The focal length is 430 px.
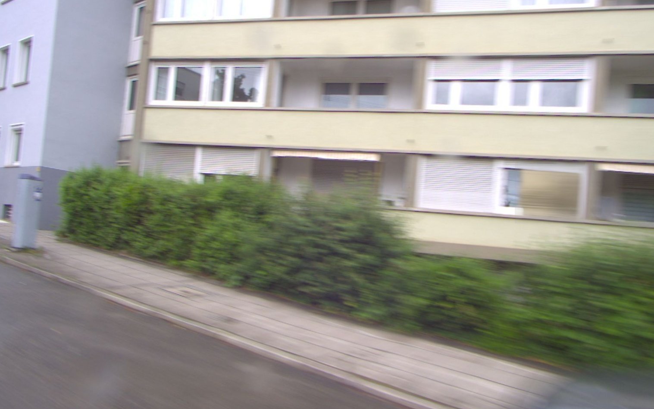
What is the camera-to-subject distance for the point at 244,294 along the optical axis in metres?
8.32

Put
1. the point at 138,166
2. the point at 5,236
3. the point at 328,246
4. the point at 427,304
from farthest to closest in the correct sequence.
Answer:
the point at 138,166 > the point at 5,236 > the point at 328,246 > the point at 427,304

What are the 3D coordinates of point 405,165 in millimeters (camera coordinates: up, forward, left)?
(1224, 13866, -2559)

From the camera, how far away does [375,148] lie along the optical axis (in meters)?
12.7

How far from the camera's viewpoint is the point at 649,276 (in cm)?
507

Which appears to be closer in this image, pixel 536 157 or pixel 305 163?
pixel 536 157

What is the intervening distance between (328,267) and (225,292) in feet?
7.22

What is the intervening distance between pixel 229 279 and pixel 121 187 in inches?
204

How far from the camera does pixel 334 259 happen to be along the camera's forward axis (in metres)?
7.33

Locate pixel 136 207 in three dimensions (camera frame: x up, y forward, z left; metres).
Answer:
(-0.09, 11.26, 4.92)

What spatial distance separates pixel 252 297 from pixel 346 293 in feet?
6.24

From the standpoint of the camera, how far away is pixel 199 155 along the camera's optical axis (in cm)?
1438

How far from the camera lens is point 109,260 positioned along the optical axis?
10.5 meters

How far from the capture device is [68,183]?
12433mm

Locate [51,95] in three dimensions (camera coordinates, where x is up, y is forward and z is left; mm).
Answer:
(3451, 14928, 9169)

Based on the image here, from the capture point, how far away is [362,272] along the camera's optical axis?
7284 mm

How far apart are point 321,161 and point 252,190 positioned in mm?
3810

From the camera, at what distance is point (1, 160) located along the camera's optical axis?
1631 cm

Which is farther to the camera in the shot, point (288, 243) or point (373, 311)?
point (288, 243)

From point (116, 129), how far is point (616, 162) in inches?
659

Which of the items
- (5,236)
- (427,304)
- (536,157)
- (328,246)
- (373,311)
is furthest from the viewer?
(5,236)

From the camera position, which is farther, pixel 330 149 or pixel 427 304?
pixel 330 149

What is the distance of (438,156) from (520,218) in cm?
280
